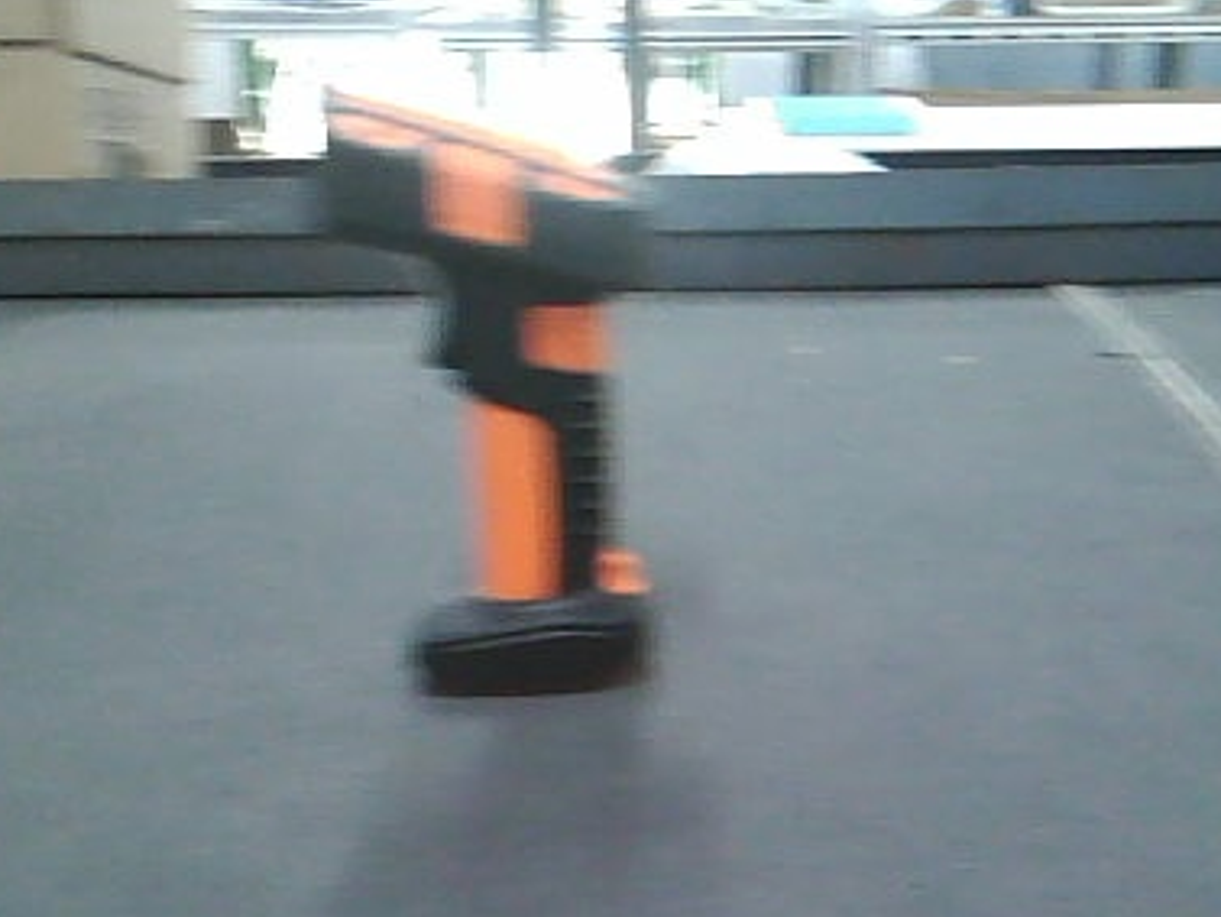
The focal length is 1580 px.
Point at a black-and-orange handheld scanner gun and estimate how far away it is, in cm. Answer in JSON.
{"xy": [536, 234], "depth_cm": 42.7}
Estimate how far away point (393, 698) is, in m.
0.514
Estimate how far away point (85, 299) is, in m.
1.105
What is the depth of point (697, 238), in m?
1.078
